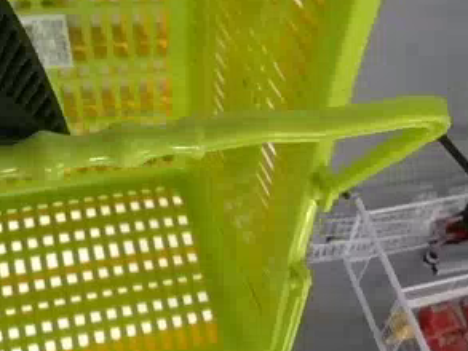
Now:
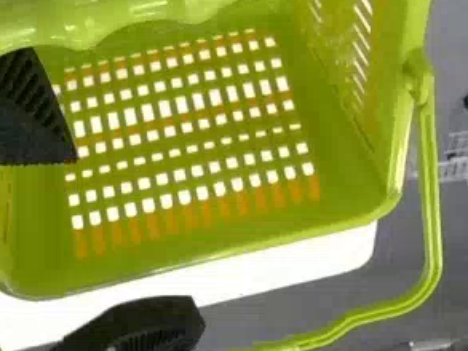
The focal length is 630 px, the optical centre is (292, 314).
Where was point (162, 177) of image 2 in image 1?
[79, 318]
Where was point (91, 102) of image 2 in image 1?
[15, 245]
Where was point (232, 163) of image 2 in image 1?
[142, 308]
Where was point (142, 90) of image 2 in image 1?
[63, 237]
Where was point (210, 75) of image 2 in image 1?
[124, 228]
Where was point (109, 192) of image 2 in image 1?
[30, 330]
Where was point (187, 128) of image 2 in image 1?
[103, 273]
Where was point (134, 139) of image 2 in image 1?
[55, 281]
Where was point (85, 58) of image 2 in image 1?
[11, 204]
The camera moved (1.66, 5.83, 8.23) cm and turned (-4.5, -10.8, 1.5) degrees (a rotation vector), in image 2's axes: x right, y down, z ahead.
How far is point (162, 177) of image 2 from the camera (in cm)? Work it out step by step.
Same point in image 1: (79, 318)
Lens distortion: small
Without the rotation = (79, 318) rotated by (4.5, 10.8, -1.5) degrees = (204, 273)
Parallax in y = 273 - 177 = 96 px
Pixels from centre = 273 - 314 = -41 px
Depth = (focal length · move down - pixels from centre · move ahead) / parallax = (630 · 5.83 - (-41) · 8.23) / 96 = (3672.9 - (-337.43)) / 96 = 4010.33 / 96 = 41.8 cm
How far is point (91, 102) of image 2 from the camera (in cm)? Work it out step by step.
Same point in image 1: (15, 245)
Lens distortion: small
Without the rotation = (15, 245) rotated by (4.5, 10.8, -1.5) degrees = (143, 206)
Parallax in y = 206 - 102 = 104 px
Pixels from centre = 206 - 314 = -108 px
Depth = (focal length · move down - pixels from centre · move ahead) / parallax = (630 · 5.83 - (-108) · 8.23) / 104 = (3672.9 - (-888.84)) / 104 = 4561.74 / 104 = 43.9 cm
